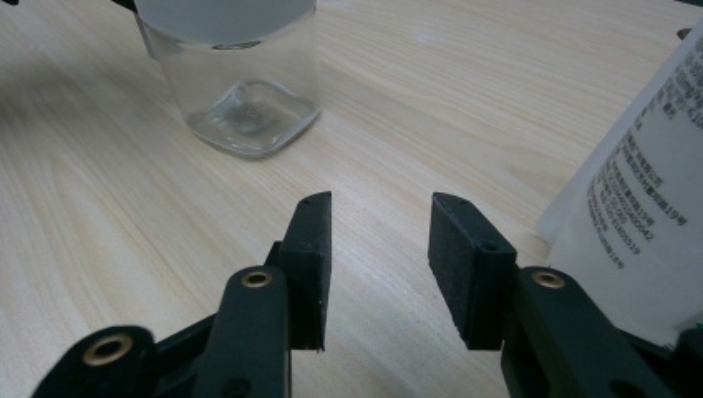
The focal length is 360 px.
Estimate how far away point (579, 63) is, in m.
0.281
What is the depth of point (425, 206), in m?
0.182
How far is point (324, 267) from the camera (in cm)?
7.6
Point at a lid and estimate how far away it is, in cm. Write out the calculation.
Position in the image: (226, 22)
Endpoints: (145, 22), (292, 22)
Apparent size = 292 - 145 = 147 px
True size: about 6.4 cm
Depth = focal length * true size / apparent size = 360 * 6.4 / 147 = 15.7 cm
